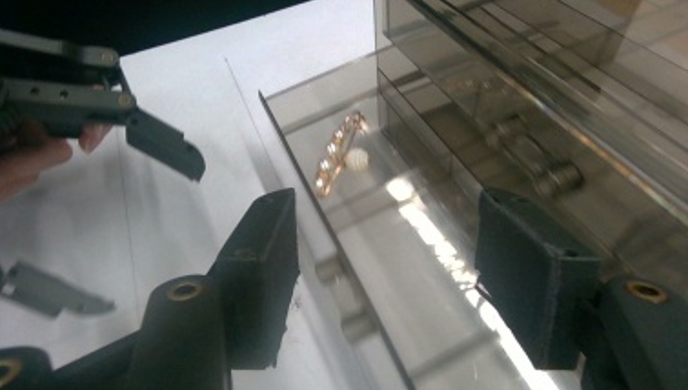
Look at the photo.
In this picture, how far from the camera is the spot at (x=172, y=177)? Measure in cm. Return JSON.
Answer:
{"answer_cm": 25.7}
what is distance of the spot at (x=8, y=236) to the camera
Measure in cm. Return JSON.
Answer:
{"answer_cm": 24.2}
How far away does the spot at (x=150, y=350) sit from the point where this was shot? Measure in cm. Return JSON.
Answer:
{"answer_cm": 5.5}
What's the straight distance from the spot at (x=221, y=208) over to the spot at (x=150, y=350)? Measure in cm. Return JSON.
Answer:
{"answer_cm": 18.9}
Need the farther of the spot at (x=270, y=2) and the spot at (x=415, y=144) from the camera. Return JSON.
Answer:
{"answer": "spot at (x=270, y=2)"}
What's the distance from my viewpoint to the spot at (x=221, y=208)? Measure in cm. Return JSON.
Answer:
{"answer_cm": 23.8}
